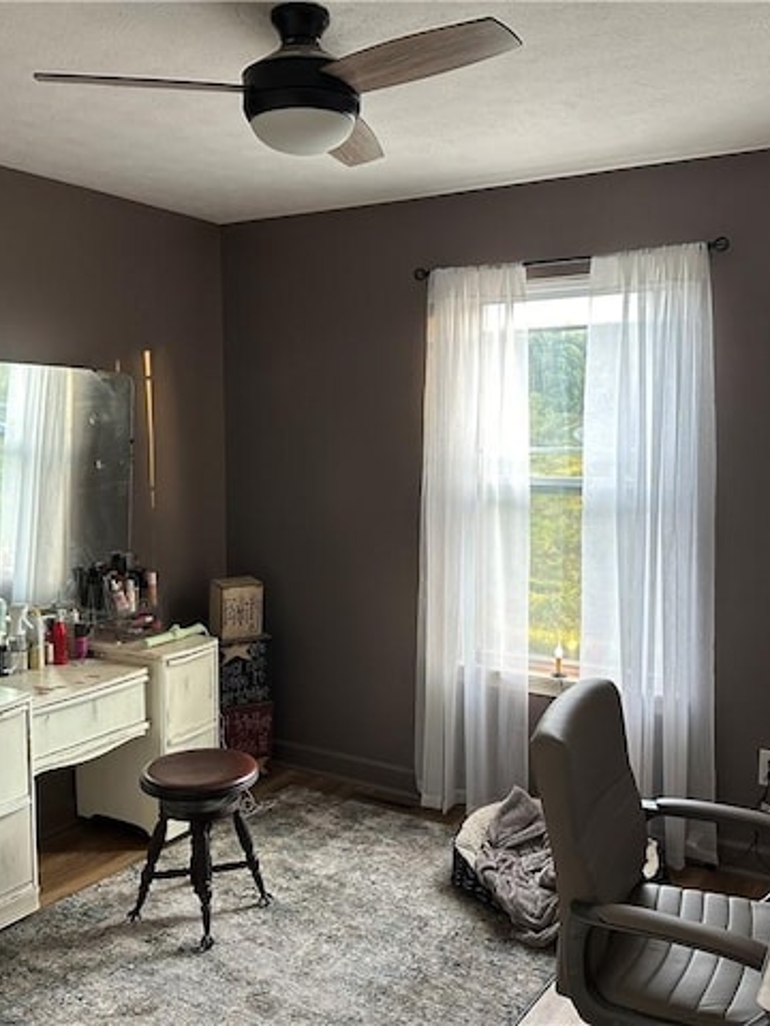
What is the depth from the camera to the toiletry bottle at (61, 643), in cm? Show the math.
Edge pixels: (58, 615), (60, 665)
Physical size parallel to the image plane ≈ 17.9 cm
Apparent size = sqrt((60 - 58)^2 + (665 - 615)^2) = 50 px
Focal length ≈ 990 px
Distance = focal length * physical size / apparent size = 990 * 17.9 / 50 = 354.4 cm
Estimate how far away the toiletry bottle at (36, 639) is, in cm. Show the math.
Edge pixels: (34, 609), (37, 670)
Physical size parallel to the image plane ≈ 21.6 cm
Apparent size = sqrt((37 - 34)^2 + (670 - 609)^2) = 61 px
Distance = focal length * physical size / apparent size = 990 * 21.6 / 61 = 350.6 cm
